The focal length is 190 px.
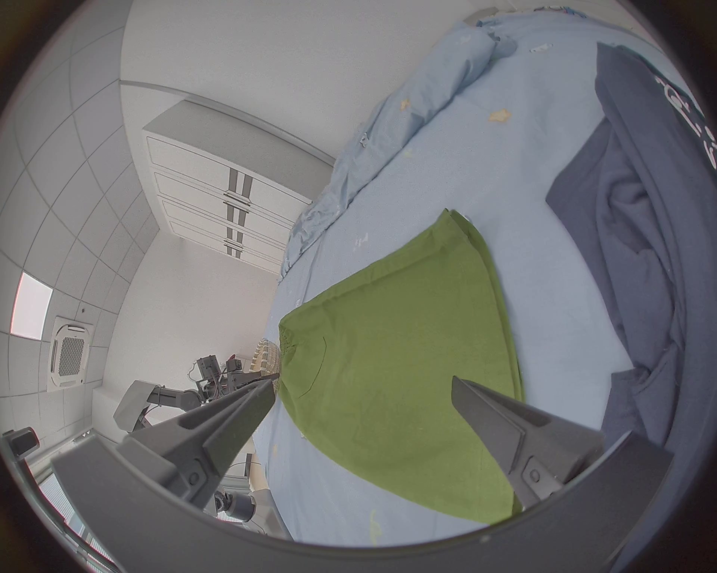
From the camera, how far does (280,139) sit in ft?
4.29

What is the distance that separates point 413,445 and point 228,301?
10.484 ft

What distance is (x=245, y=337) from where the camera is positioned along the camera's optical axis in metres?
2.77

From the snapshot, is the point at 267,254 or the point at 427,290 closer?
the point at 427,290

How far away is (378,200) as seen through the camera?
41.4 cm

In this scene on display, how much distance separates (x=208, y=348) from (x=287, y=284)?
261.4 cm

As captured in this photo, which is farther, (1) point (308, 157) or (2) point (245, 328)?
(2) point (245, 328)

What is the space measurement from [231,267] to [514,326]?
318.7 centimetres

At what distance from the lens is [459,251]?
0.602 feet

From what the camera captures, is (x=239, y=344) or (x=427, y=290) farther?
(x=239, y=344)

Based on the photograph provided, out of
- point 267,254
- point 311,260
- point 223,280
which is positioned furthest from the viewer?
point 223,280

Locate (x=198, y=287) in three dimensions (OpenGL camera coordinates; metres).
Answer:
(-2.380, 0.004, -2.402)

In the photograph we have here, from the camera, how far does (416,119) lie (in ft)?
1.15

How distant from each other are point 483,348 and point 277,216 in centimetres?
172.7

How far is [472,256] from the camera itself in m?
0.17

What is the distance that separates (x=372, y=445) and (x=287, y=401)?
0.777ft

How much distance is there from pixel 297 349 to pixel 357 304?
0.695ft

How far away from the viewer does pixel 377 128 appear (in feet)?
1.49

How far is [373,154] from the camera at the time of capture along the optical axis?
46.5 centimetres

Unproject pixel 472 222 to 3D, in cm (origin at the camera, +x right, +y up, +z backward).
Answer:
(12.5, 7.1, -18.7)

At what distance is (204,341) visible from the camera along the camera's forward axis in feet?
8.09

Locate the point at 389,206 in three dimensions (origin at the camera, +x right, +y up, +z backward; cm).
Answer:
(6.2, 15.8, -36.0)

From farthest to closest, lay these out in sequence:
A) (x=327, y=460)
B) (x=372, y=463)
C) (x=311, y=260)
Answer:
(x=311, y=260) > (x=327, y=460) > (x=372, y=463)
